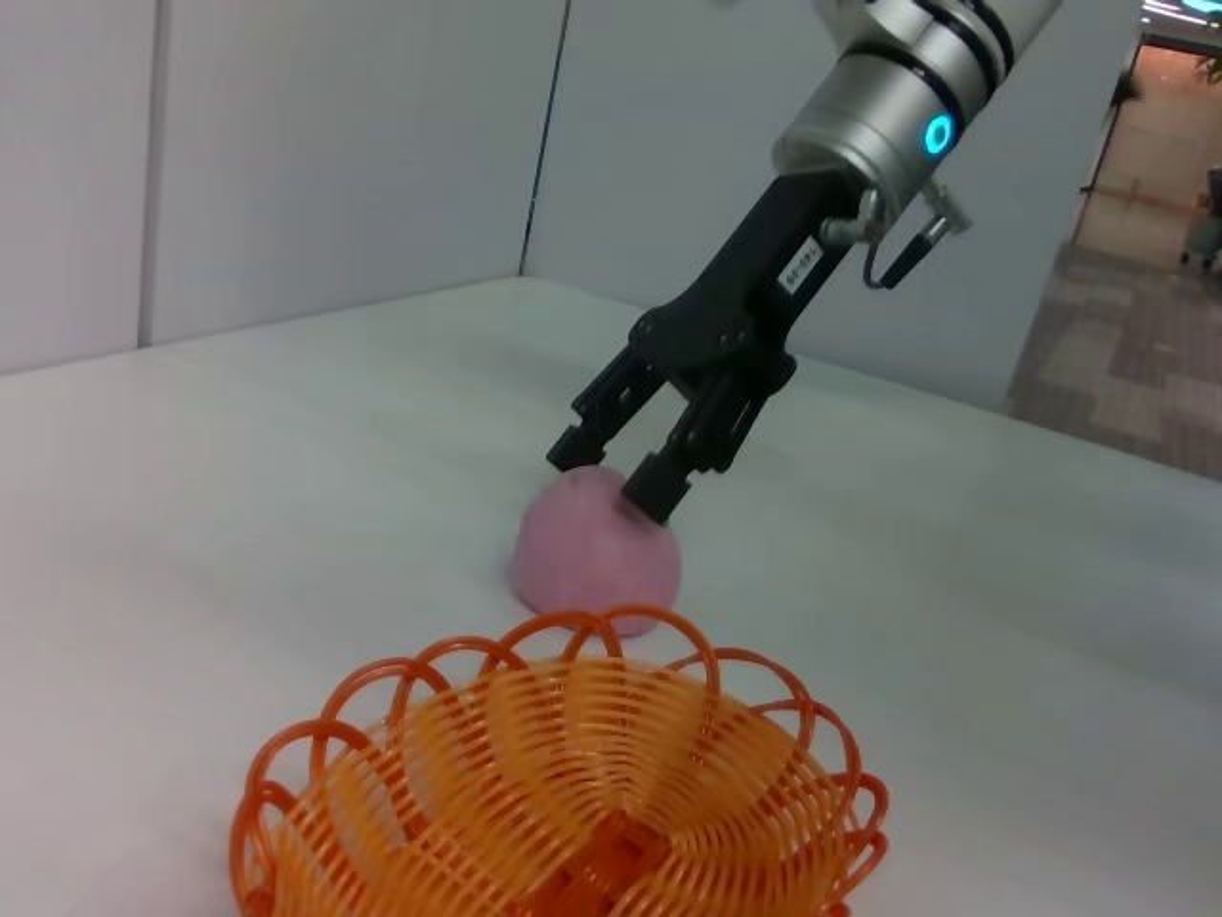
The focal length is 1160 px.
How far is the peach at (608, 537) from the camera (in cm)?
43.9
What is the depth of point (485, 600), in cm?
44.7
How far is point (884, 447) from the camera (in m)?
0.735
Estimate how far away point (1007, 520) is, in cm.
65.0
